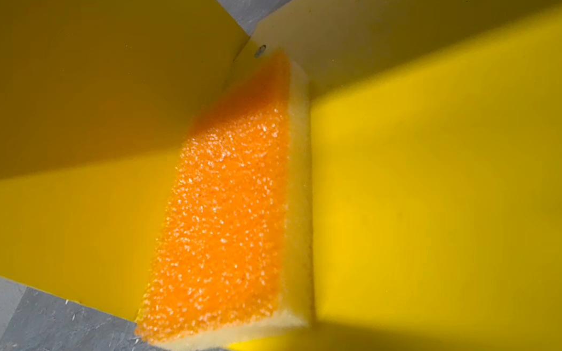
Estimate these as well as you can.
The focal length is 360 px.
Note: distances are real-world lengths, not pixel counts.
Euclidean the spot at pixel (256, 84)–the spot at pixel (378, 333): 11.5 centimetres.
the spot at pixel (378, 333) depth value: 9.8 centimetres.
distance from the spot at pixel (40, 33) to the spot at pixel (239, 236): 13.6 centimetres.
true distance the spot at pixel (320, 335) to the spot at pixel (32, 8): 18.6 centimetres.
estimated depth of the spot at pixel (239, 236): 12.7 centimetres.
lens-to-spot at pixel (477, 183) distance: 10.0 centimetres.
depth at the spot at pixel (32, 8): 16.6 centimetres.
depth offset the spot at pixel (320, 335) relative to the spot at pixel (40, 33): -5.8 centimetres.
